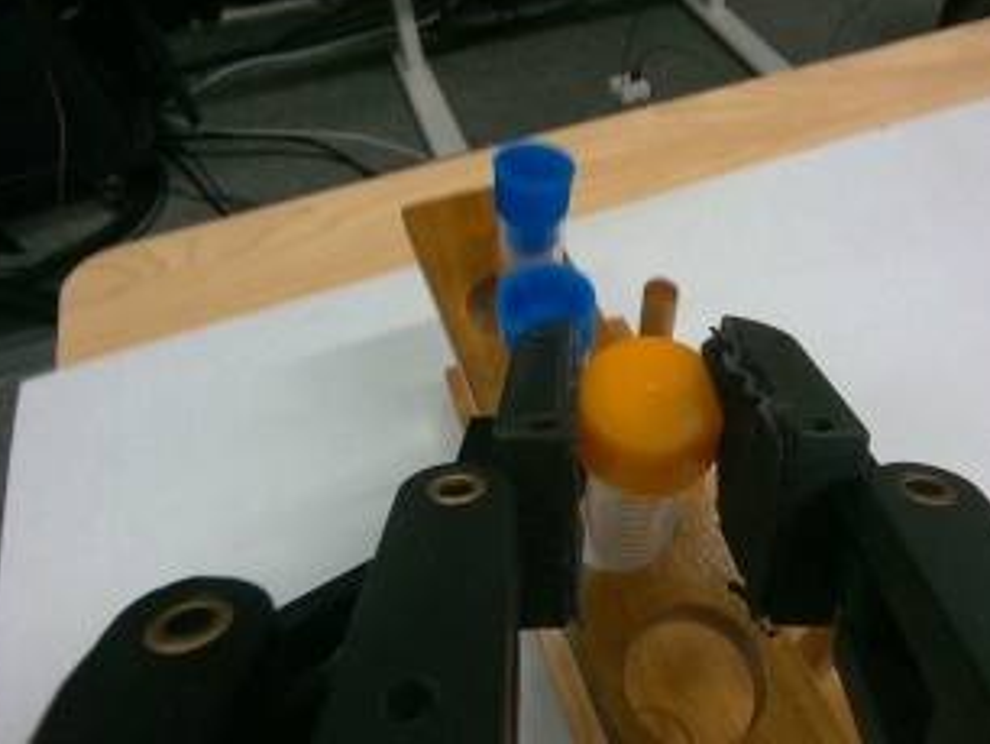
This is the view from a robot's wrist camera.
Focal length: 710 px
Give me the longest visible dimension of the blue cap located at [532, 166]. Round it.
2 cm
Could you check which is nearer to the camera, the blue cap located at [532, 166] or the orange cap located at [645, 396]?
the orange cap
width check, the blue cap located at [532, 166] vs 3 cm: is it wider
no
